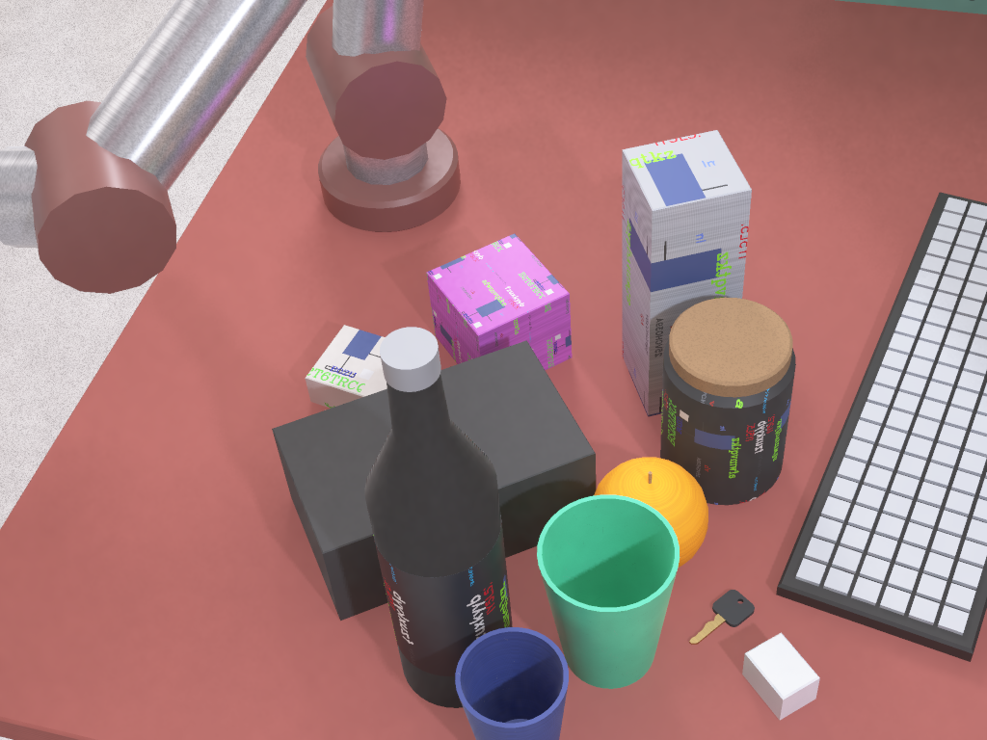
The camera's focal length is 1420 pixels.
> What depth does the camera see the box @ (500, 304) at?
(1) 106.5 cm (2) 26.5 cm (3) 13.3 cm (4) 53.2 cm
1
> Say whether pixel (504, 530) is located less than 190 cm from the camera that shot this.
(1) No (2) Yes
2
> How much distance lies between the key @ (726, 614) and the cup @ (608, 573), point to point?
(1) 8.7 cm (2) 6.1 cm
1
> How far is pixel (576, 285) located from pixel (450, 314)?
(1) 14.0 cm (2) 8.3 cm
1
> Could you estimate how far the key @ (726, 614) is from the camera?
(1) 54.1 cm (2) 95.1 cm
2
